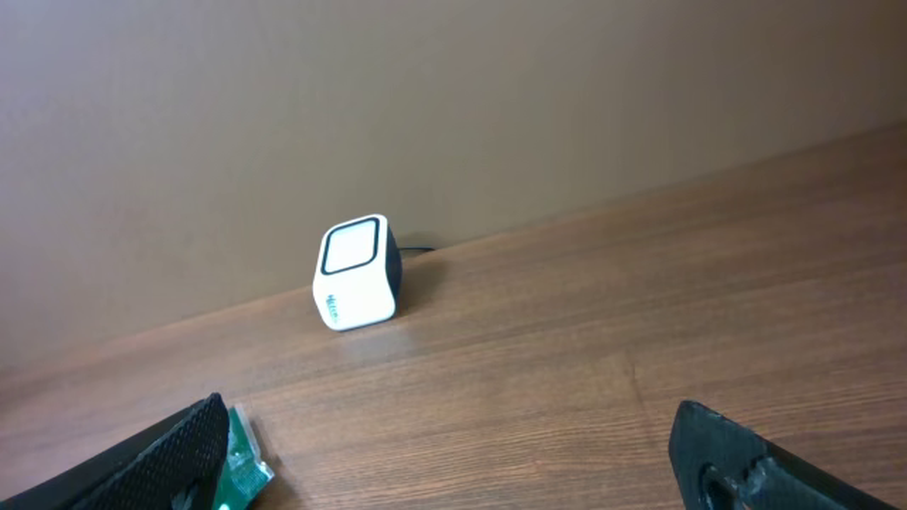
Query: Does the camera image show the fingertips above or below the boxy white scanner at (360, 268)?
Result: In the camera image, the fingertips are below the boxy white scanner at (360, 268).
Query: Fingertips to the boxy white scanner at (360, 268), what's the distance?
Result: The gap is 0.422 m.
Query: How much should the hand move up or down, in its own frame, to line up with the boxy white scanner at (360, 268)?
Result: You'd move 0.154 m down.
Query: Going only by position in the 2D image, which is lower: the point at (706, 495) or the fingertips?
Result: The point at (706, 495) is lower in the 2D image.
